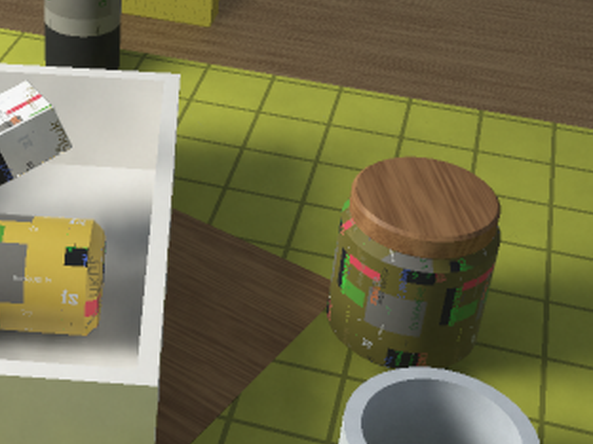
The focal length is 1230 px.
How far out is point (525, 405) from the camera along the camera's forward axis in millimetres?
708

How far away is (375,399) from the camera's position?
635 mm

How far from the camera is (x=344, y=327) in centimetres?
71.5

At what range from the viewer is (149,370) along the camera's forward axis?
0.585 m

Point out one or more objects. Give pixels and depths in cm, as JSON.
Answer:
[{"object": "jar", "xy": [413, 262], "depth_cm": 67.0}]

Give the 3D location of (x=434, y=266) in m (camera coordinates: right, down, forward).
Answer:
(0.071, 0.023, 0.670)

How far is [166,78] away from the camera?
2.666 feet

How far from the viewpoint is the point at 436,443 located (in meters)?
0.670

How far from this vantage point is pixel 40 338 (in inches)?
27.53

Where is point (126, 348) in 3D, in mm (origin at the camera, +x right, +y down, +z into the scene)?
(-97, 73, 702)

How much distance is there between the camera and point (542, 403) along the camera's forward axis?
0.711m
